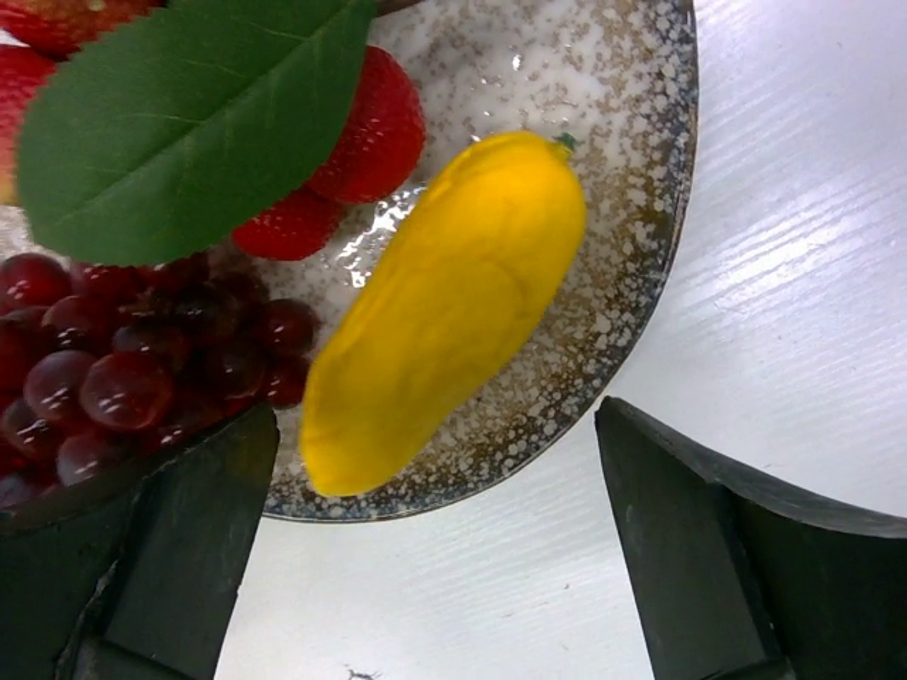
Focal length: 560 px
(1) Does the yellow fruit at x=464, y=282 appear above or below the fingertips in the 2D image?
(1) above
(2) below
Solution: (1)
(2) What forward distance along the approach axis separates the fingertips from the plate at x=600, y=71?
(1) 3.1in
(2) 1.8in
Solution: (1)
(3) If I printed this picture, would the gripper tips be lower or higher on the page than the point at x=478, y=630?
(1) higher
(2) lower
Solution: (1)
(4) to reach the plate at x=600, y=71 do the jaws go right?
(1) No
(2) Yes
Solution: (2)
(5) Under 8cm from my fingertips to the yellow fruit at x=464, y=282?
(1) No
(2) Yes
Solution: (2)
